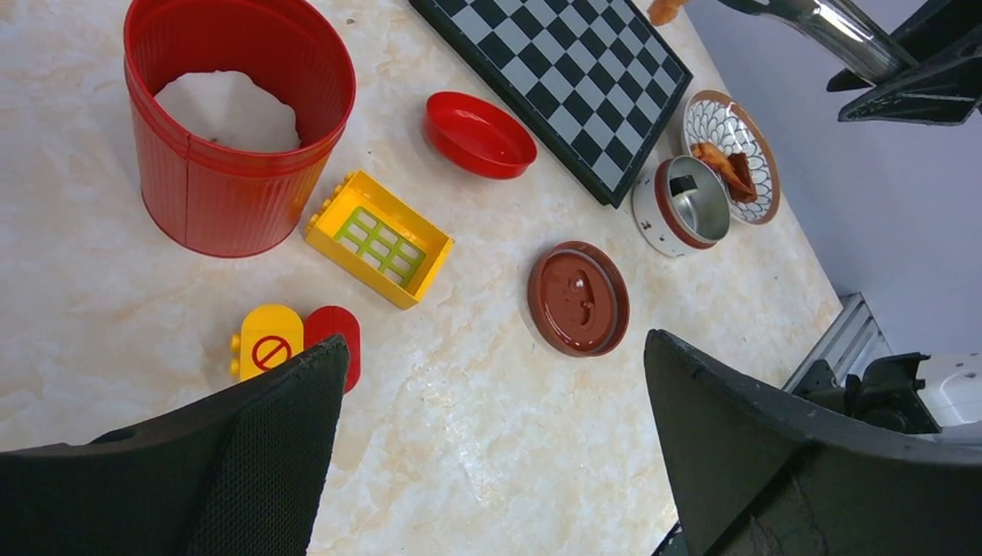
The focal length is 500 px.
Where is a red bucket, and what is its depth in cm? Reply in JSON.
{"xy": [226, 196], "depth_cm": 26.7}
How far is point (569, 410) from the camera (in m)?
0.470
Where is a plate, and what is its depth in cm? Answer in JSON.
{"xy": [717, 122], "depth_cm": 73.0}
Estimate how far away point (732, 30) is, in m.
0.831
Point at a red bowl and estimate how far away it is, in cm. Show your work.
Position in the image: (475, 133)
Edges: (426, 111), (530, 162)
Apparent size = sqrt((530 - 426)**2 + (162 - 111)**2) = 116 px
True size ~ 10.8 cm
Depth = focal length * true size / apparent size = 500 * 10.8 / 116 = 46.6 cm
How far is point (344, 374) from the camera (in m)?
0.144
